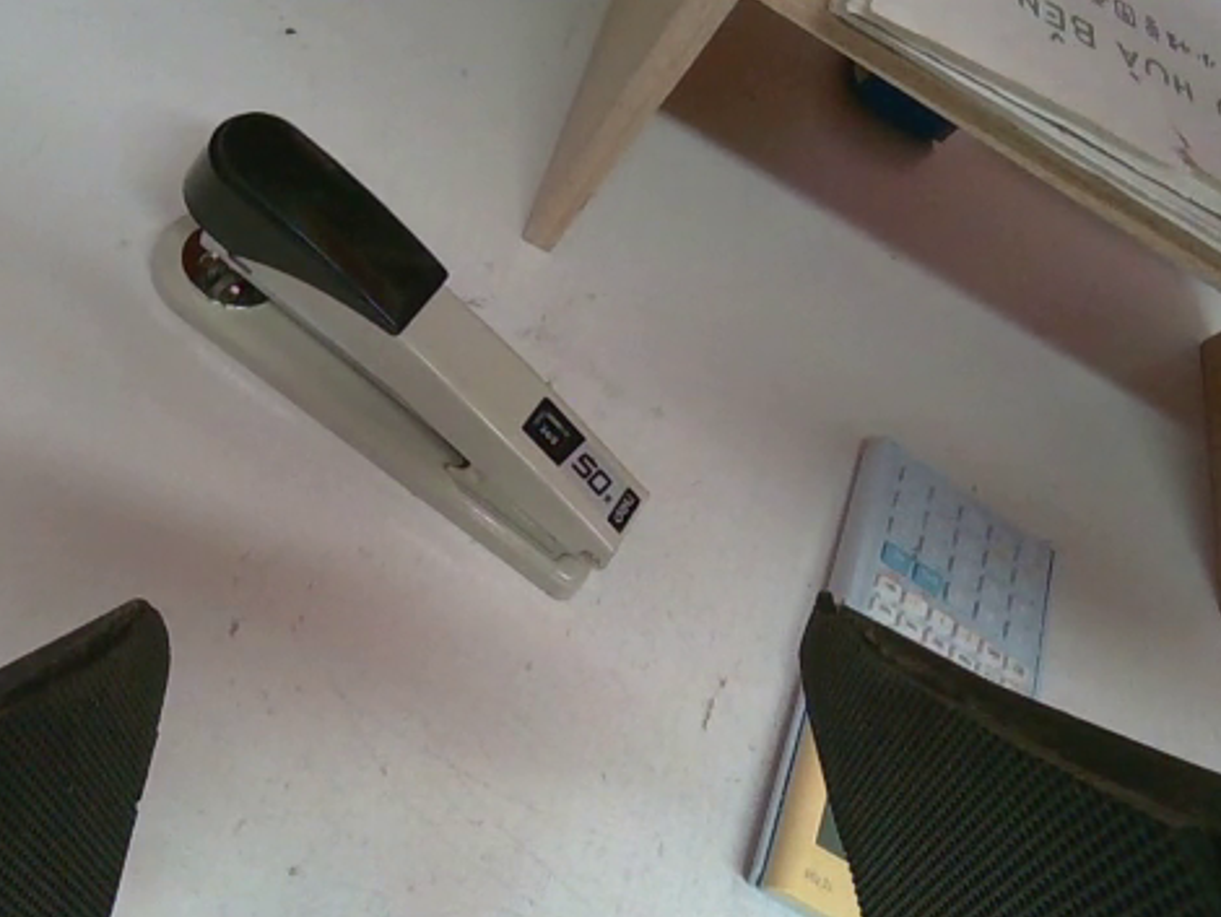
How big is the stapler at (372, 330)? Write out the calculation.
Physical size ≈ 14.1 cm
Edges: (186, 181), (624, 531)
Apparent size = sqrt((624 - 186)^2 + (531 - 181)^2) = 561 px
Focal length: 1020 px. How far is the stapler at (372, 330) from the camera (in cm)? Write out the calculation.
Distance from the camera = focal length * physical size / apparent size = 1020 * 14.1 / 561 = 25.6 cm
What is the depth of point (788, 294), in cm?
37.9
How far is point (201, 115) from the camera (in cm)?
30.8
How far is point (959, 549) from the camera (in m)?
0.34
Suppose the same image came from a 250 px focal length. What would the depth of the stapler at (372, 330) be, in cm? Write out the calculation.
Distance from the camera = focal length * physical size / apparent size = 250 * 14.1 / 561 = 6.3 cm
